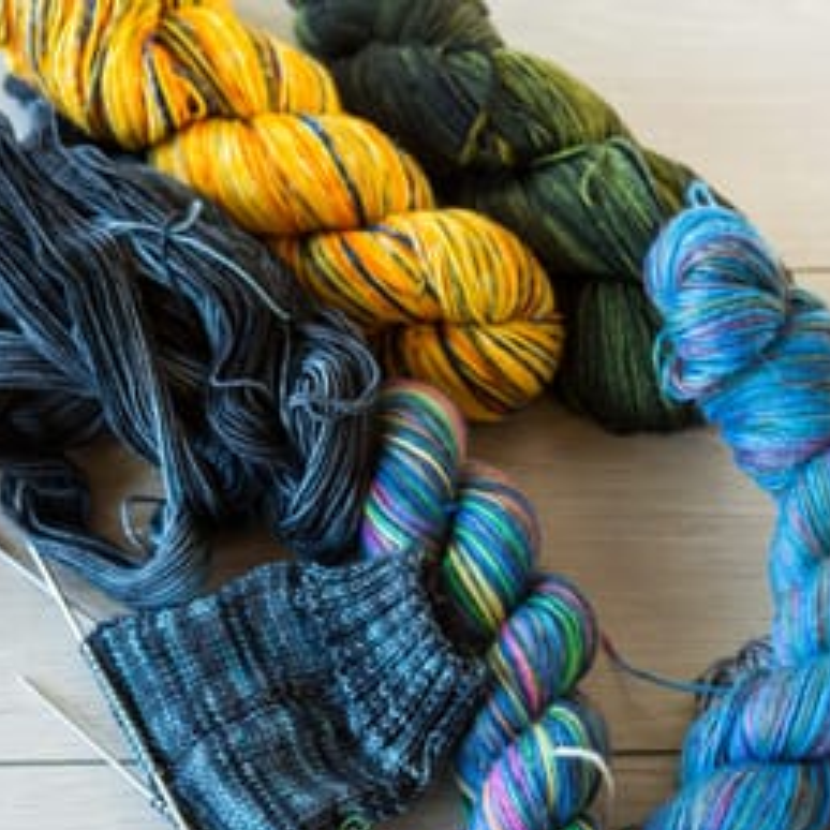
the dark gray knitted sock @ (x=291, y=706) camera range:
82.1 cm
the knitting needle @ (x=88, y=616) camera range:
86.4 cm
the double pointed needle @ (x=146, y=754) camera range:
82.1 cm
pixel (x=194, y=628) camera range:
82.9 cm
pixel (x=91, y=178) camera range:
86.1 cm
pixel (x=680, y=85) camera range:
97.8 cm
